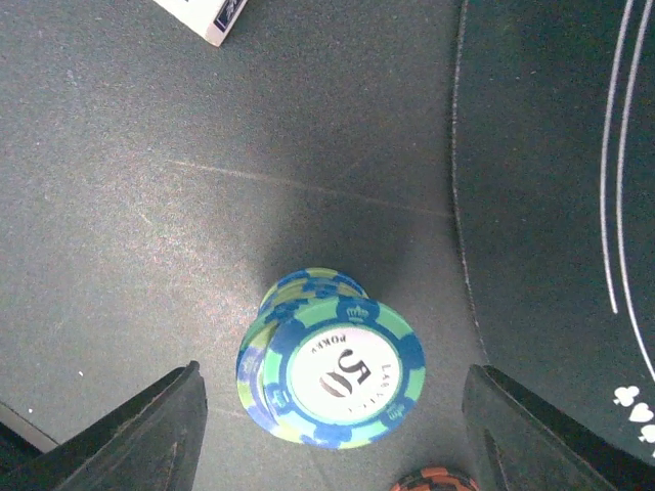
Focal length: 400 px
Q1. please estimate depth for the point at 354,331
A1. 0.093 meters

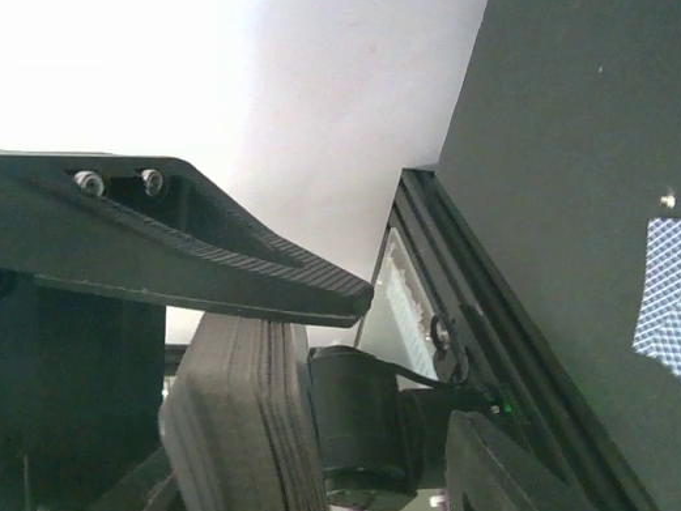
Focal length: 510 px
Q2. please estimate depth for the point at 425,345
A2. 0.466 meters

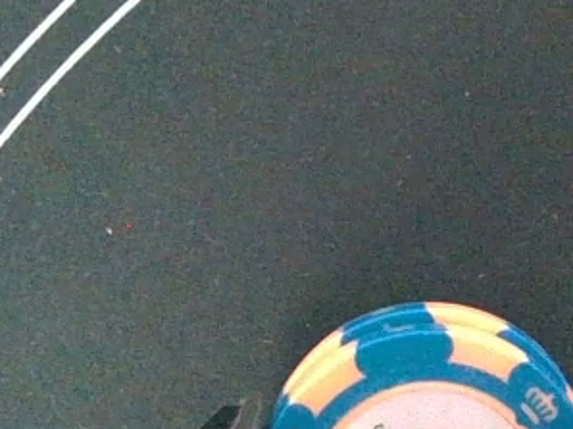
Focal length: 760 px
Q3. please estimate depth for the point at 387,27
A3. 0.102 meters

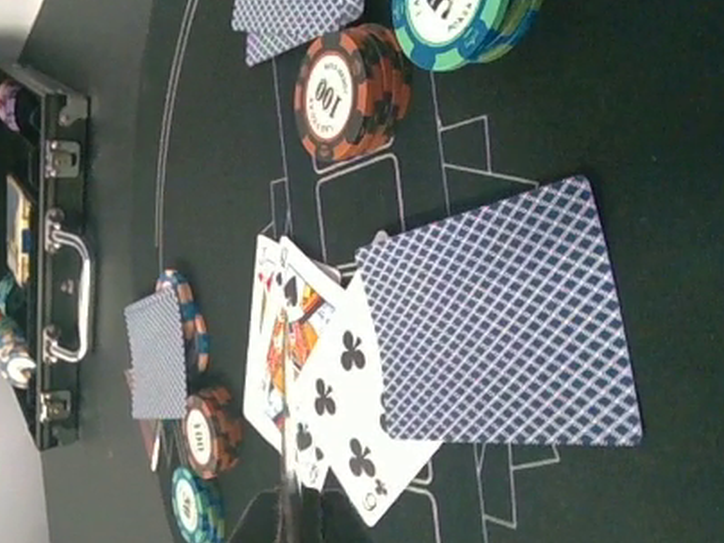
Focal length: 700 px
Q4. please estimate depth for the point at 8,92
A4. 0.565 meters

